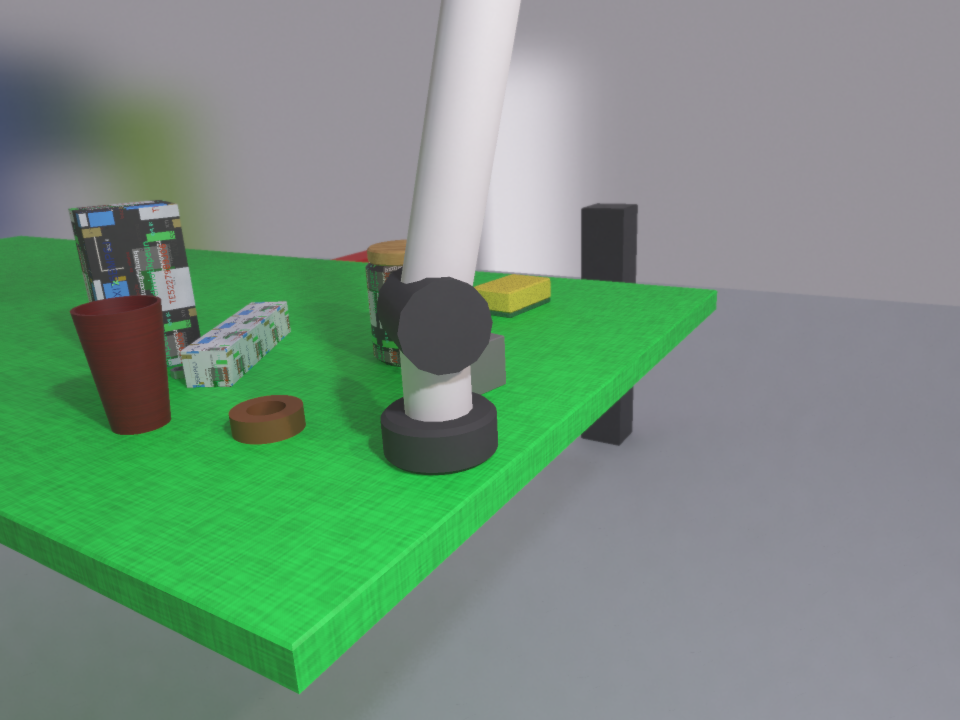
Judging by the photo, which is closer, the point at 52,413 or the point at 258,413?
the point at 258,413

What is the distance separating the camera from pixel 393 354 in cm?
72.7

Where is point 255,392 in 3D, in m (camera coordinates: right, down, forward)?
(-0.214, 0.031, 0.684)

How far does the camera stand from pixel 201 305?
1.04m

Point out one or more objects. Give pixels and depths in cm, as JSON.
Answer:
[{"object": "cup", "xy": [127, 360], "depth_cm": 57.6}]

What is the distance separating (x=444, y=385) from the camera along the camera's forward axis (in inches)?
19.75

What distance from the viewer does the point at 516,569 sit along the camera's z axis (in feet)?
6.32

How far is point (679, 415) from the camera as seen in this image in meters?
2.85

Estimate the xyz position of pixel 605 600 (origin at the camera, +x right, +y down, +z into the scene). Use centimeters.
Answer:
(31.3, 60.0, 178.8)

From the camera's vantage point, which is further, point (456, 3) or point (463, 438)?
point (463, 438)

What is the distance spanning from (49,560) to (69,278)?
0.98 m

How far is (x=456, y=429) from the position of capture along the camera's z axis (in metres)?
0.50

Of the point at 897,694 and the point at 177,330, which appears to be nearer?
the point at 177,330

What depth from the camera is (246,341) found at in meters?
0.74

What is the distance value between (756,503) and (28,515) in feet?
6.85

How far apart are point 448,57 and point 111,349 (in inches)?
13.73

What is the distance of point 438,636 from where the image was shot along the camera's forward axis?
169.1 centimetres

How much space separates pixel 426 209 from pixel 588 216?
6.613 feet
